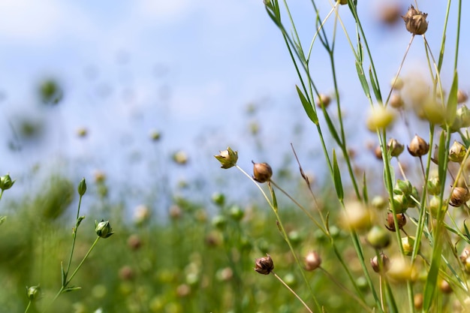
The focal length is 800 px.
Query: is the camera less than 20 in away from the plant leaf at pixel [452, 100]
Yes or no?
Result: Yes
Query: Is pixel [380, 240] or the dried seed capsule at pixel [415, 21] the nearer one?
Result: Pixel [380, 240]
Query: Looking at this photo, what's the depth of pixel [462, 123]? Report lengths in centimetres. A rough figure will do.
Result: About 25 cm
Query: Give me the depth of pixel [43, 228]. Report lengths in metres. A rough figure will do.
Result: About 0.30 m
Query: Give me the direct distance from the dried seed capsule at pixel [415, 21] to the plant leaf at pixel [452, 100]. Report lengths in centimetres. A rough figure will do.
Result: About 4 cm
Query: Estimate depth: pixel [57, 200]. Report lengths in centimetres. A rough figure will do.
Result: About 29 cm
